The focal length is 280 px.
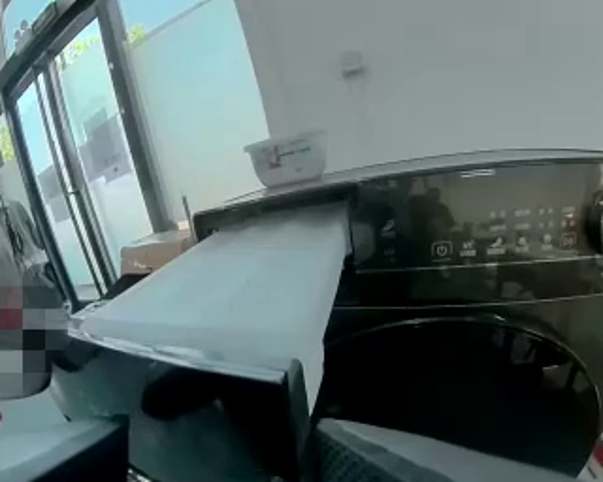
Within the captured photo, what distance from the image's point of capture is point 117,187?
5.792 feet

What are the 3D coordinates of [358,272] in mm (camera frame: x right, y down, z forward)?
(62, 32, 310)

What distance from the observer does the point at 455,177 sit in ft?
0.882

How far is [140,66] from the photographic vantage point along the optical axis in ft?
4.854

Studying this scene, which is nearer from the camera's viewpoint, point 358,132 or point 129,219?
point 358,132

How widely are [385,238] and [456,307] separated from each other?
10.3 centimetres

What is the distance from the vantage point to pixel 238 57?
1.340 meters

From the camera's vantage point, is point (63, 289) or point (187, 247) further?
point (63, 289)

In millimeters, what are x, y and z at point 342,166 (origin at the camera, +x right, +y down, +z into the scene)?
(161, -288, 1133)

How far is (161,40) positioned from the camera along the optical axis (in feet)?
4.634

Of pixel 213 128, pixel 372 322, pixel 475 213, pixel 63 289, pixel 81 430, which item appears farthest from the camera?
pixel 63 289

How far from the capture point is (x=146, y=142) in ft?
5.211

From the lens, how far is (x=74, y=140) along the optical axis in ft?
5.774

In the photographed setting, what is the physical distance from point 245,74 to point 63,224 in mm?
2083

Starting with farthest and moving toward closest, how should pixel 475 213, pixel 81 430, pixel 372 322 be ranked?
pixel 372 322 → pixel 475 213 → pixel 81 430

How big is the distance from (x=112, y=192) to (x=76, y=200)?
44.6 cm

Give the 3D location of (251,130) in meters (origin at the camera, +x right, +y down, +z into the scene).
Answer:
(-0.233, -0.563, 1.410)

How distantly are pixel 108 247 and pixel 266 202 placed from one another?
87.42 inches

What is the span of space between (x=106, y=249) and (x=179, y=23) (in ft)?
5.722

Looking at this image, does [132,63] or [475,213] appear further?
[132,63]

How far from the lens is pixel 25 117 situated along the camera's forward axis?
1812 mm

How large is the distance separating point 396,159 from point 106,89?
6.148 feet

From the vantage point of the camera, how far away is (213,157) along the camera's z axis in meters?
1.504
